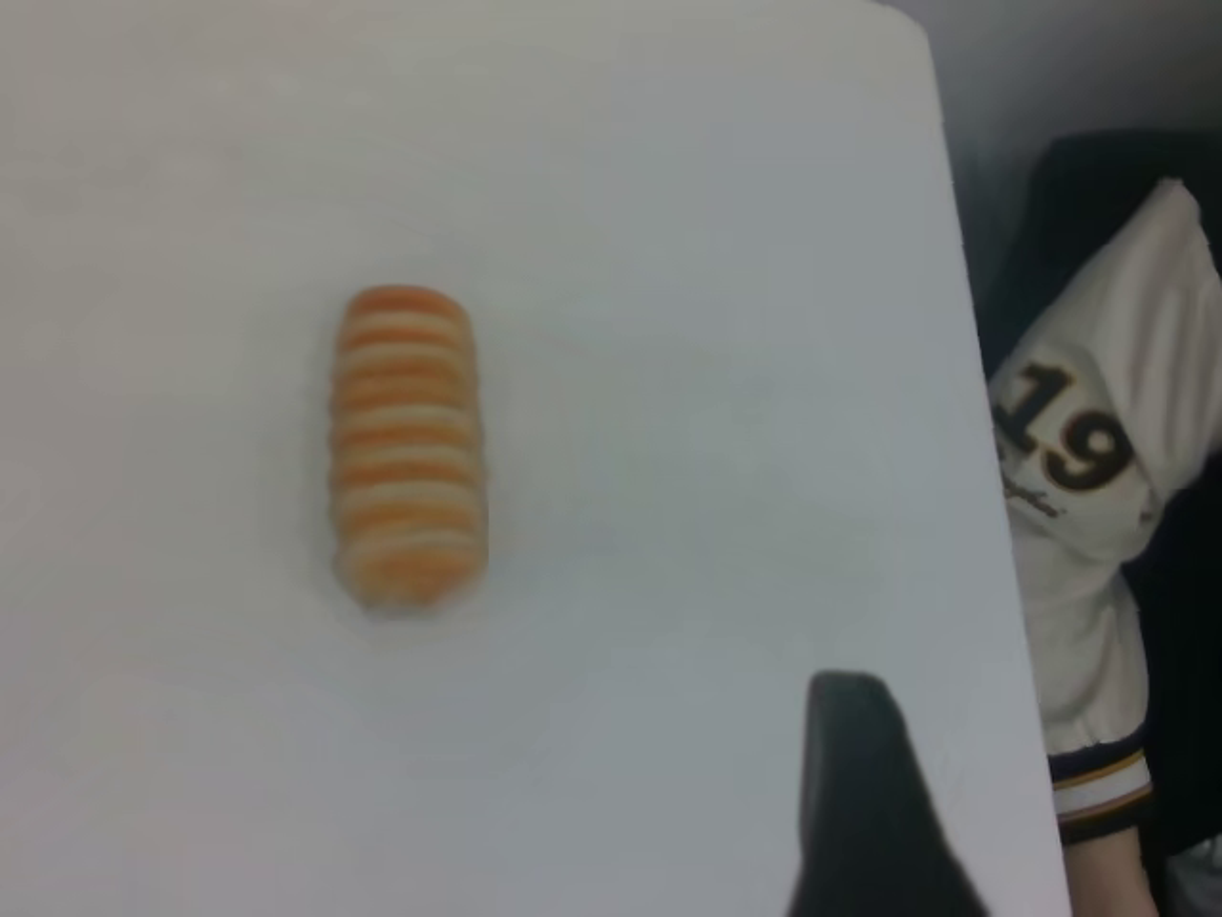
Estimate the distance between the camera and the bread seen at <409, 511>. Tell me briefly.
The depth of the bread seen at <409, 511> is 0.452 meters.
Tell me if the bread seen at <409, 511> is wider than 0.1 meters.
no
